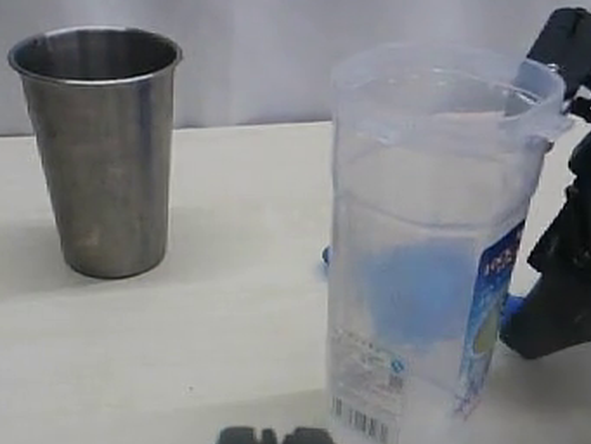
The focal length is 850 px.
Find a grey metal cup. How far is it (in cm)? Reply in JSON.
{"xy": [123, 134], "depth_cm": 43.5}
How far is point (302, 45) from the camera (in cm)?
66.6
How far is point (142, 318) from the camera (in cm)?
46.3
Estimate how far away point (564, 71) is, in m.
0.32
